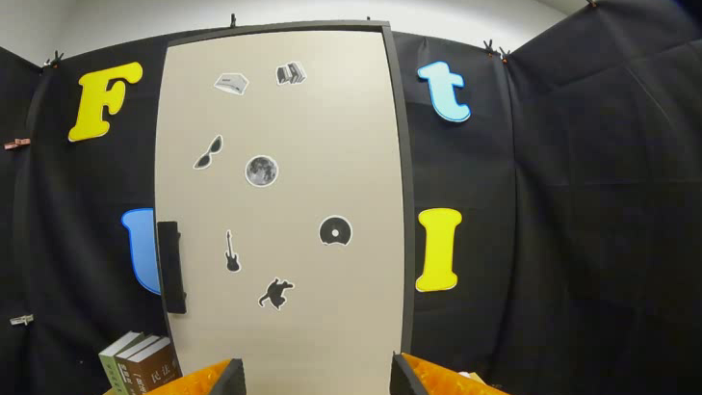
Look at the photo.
Q: Compute the depth of the point at 383,233 in camera coordinates.
A: It's roughly 42.4cm from the lens.
Q: Depth of the point at 304,3 from the viewer?
A: Roughly 91.9cm from the viewpoint.
Q: Which is closest to the camera between the point at 104,260 and the beige door at 288,253?
A: The beige door at 288,253, I think.
Q: What is the distance between the camera and the point at 248,34?
A: The point at 248,34 sits about 42.6cm away.
Q: the depth at the point at 278,12?
A: The point at 278,12 sits about 89.0cm away.
Q: Estimate, in the real 3D scene, the distance from the point at 497,284 to the beige door at 288,253.
A: About 95.6cm, straight-line.
